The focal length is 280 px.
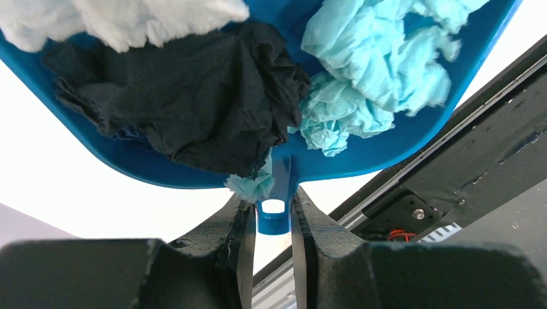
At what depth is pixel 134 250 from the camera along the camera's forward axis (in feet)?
0.11

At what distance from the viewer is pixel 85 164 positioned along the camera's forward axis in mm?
333

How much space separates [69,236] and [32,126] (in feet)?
0.58

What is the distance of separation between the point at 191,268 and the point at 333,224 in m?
0.06

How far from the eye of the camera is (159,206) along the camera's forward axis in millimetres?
368

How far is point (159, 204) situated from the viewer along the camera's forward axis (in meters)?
0.36

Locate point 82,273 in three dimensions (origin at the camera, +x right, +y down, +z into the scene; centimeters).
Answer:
(-2.3, 1.3, 3.1)

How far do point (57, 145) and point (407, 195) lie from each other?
425mm

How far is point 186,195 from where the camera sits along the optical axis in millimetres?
357

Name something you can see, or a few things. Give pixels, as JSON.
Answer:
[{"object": "blue dustpan", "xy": [362, 160]}]

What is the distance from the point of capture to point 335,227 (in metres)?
0.09

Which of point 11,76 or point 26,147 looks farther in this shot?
point 26,147

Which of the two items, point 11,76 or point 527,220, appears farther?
point 527,220

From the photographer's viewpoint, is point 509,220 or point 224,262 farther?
point 509,220

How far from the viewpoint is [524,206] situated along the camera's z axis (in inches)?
14.47

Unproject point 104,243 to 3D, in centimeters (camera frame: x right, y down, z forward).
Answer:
(-2.2, 1.0, 3.4)

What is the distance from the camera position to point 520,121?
30.5 centimetres

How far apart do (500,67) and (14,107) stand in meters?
0.50
